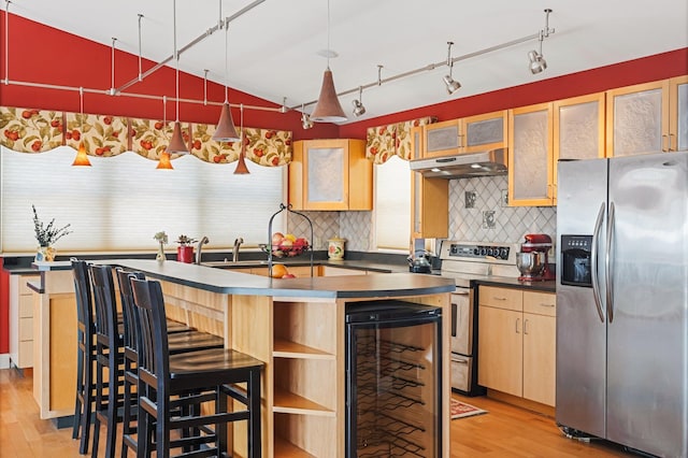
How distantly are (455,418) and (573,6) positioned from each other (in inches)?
111

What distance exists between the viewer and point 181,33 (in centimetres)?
593

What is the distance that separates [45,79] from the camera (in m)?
6.45

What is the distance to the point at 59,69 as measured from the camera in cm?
652

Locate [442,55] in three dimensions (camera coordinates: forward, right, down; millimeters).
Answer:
(5379, 772, -1362)

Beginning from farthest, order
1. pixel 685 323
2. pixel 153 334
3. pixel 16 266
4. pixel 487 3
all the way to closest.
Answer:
pixel 16 266 → pixel 487 3 → pixel 685 323 → pixel 153 334

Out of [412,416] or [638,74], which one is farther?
[638,74]

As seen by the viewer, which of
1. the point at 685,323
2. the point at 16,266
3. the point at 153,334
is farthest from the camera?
the point at 16,266

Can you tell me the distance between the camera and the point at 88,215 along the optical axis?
22.1 feet

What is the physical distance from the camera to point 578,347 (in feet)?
14.0

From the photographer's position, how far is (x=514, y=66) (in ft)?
17.5

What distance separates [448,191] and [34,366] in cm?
385

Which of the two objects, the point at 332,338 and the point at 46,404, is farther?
the point at 46,404

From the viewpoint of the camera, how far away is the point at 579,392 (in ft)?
14.1

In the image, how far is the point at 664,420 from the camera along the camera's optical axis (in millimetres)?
3811

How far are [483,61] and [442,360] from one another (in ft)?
9.47

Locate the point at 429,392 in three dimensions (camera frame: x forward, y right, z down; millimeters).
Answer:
(3301, 411, 789)

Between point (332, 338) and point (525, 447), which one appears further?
point (525, 447)

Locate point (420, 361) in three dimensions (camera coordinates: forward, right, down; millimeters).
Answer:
(3271, 367, 633)

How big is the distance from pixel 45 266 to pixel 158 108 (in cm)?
292

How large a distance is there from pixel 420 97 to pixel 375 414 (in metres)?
3.99

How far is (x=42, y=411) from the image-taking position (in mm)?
4484

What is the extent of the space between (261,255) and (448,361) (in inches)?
178
